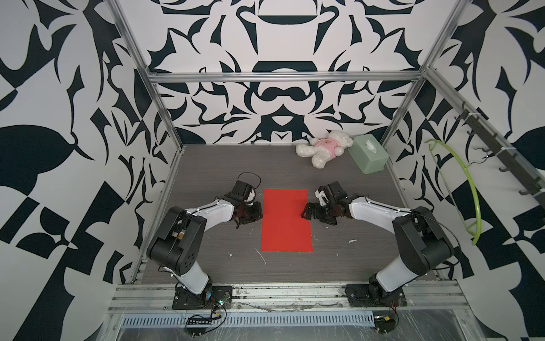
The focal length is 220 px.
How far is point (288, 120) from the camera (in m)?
1.144
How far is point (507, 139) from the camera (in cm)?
61.7
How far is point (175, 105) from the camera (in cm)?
105.6
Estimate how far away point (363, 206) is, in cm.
61.9
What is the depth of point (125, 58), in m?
0.828
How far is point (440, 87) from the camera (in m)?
0.820
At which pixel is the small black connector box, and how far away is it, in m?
(382, 322), 0.730 m
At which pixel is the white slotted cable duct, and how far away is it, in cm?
(256, 320), 71.7 cm
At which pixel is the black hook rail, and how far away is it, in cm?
(484, 136), 65.5 cm
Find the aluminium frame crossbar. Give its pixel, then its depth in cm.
(410, 76), 94.5 cm
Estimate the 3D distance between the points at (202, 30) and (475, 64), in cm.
95.7
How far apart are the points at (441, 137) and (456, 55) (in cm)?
29.8
